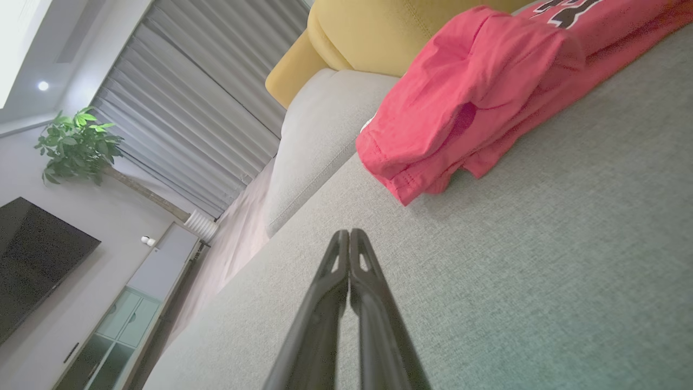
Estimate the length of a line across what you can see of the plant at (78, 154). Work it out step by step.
True span ≈ 73.8 cm
Opposite edges: (78, 111), (78, 179)
Span in pixels = 179 - 111 = 68 px
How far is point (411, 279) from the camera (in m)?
0.195
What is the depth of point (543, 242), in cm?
14.9
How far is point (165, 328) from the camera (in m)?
2.364
